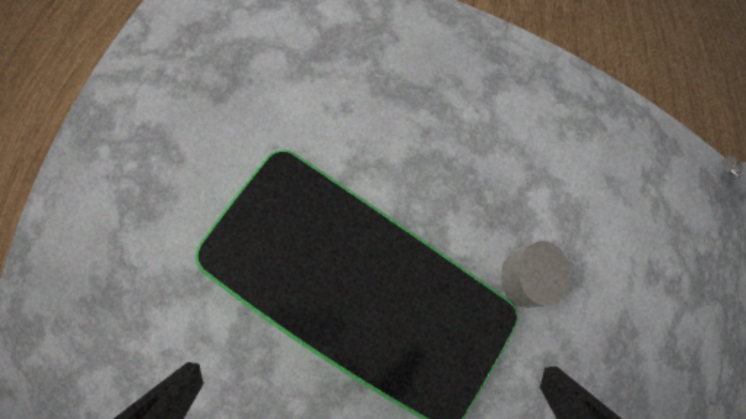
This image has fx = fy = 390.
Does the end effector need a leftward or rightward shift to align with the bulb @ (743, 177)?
Pretty sure it's right.
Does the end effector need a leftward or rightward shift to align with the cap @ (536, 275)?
Pretty sure it's right.
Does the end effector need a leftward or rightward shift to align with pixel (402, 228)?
Pretty sure it's right.
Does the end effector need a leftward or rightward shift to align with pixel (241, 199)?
Pretty sure it's left.
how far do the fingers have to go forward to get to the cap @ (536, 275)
About 0.078 m along the axis.
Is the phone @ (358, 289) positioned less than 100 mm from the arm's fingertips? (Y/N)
Y
